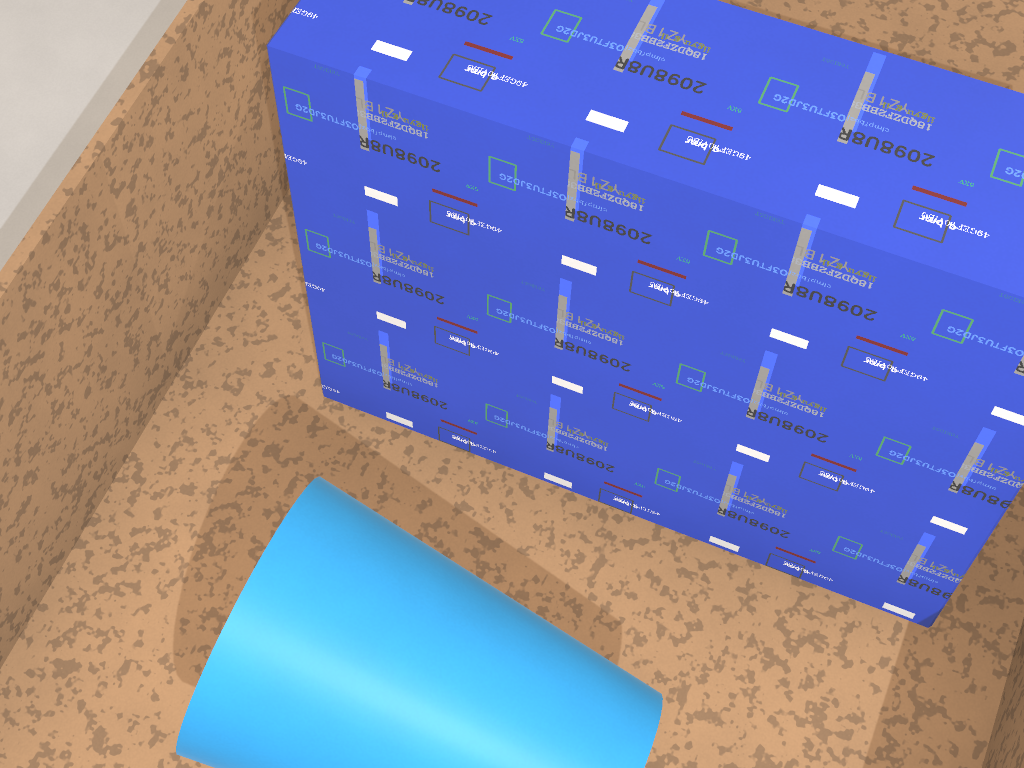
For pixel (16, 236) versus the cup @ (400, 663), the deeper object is pixel (16, 236).
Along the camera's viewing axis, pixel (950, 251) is 330 millimeters out.
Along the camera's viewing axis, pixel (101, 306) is 439 millimeters out.
